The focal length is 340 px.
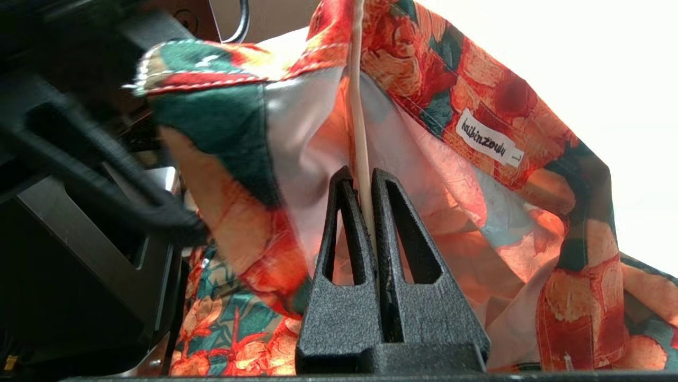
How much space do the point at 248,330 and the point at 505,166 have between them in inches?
11.10

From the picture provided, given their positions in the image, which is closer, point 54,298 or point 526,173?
point 526,173

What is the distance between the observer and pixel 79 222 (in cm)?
29.0

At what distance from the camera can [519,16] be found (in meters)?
0.654

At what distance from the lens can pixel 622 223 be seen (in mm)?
328

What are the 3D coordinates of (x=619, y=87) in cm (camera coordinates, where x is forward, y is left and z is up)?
(46.0, -38.6, 14.2)

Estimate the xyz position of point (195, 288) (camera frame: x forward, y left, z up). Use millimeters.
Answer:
(413, 176, -119)

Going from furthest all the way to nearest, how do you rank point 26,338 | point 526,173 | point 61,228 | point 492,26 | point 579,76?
1. point 492,26
2. point 579,76
3. point 26,338
4. point 61,228
5. point 526,173

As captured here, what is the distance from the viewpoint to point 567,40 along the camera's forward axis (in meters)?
0.561

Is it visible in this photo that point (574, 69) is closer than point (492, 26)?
Yes

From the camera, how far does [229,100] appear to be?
108mm

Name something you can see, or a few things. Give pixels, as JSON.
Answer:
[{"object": "shirt", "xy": [434, 69]}, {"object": "white neck label", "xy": [489, 137]}]

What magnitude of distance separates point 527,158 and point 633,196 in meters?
0.251

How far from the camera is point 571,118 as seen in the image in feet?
1.451

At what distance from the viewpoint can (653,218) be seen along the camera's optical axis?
0.326 m

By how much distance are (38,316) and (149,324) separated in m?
0.102

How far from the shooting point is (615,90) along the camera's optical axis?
45.7cm

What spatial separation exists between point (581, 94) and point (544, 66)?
89 mm
